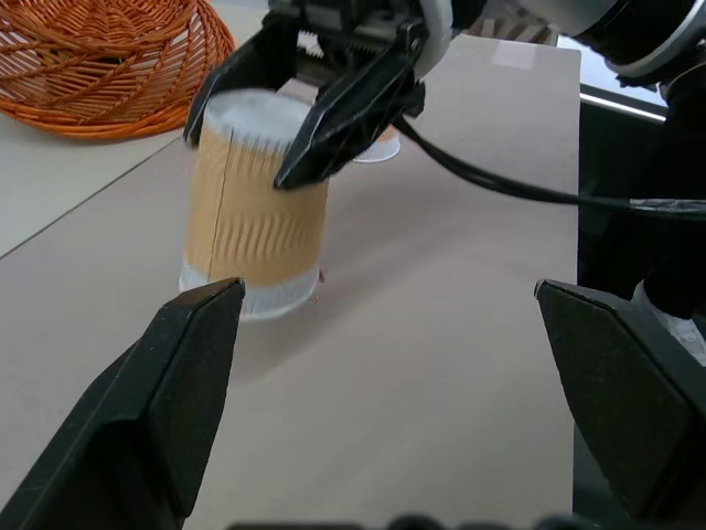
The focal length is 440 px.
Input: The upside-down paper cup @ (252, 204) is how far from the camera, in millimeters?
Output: 177 millimeters
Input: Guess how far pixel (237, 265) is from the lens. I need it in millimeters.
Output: 194 millimeters
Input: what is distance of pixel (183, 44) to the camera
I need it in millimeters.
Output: 426 millimeters
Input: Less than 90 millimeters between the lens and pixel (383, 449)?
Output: no
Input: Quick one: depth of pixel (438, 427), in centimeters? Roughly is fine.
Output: 22 centimeters
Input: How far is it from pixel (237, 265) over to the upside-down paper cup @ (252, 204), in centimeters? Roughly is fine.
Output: 3 centimeters
